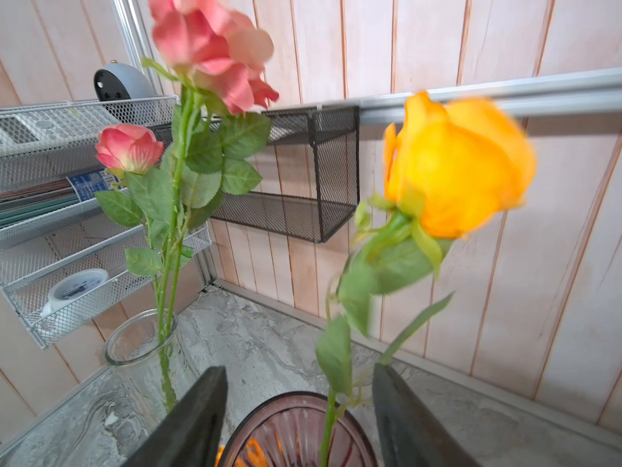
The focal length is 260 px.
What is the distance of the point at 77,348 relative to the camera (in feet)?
1.577

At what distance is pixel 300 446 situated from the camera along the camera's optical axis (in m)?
0.184

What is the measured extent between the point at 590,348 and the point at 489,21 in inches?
15.18

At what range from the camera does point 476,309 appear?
40.6 centimetres

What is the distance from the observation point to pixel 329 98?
38.5 centimetres

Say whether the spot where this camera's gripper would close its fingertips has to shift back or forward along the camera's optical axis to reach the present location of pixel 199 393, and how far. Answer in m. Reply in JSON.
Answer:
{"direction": "back", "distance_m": 0.024}

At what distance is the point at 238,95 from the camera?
17.9cm

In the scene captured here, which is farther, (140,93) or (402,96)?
(140,93)

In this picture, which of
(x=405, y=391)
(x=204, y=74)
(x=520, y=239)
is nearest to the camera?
(x=405, y=391)

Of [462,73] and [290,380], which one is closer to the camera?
[462,73]

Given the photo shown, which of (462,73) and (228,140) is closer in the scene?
(228,140)

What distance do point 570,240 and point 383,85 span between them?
0.924 ft

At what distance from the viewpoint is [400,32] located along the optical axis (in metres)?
0.321

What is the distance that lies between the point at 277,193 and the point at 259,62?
30.0cm

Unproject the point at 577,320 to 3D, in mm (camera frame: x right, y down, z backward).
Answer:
(333, 101, -339)

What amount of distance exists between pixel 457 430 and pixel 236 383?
335mm

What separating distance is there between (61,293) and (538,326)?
2.365 feet

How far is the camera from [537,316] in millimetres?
363

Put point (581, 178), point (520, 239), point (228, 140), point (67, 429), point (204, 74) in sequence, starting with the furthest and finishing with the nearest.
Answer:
point (67, 429) → point (520, 239) → point (581, 178) → point (228, 140) → point (204, 74)

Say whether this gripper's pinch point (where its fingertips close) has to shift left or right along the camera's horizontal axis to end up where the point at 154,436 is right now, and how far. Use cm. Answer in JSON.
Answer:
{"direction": "left", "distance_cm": 3.3}

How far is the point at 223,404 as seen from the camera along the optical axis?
8.4cm

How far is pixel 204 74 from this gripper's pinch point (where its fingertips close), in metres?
0.177

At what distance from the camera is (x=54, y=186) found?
38.0 centimetres

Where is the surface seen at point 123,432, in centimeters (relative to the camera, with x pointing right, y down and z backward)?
(-29.0, 28.7, -39.5)

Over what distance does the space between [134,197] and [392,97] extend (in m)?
0.306

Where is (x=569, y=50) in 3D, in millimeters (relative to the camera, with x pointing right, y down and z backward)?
(251, -165, -260)

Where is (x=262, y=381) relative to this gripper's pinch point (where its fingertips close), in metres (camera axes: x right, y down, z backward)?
(-0.080, 0.186, -0.352)
